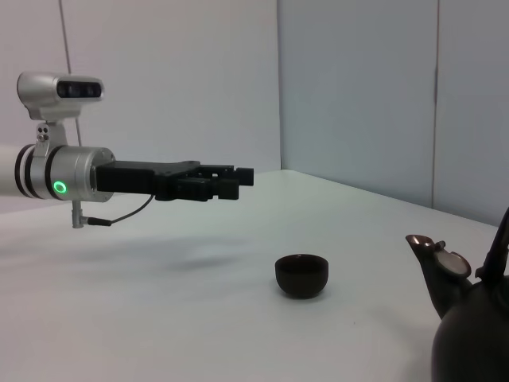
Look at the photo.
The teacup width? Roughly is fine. Best guess: 48 mm.
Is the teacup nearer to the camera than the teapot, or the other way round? The nearer one is the teapot.
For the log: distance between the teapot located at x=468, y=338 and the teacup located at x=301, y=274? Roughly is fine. It comes to 191 mm.
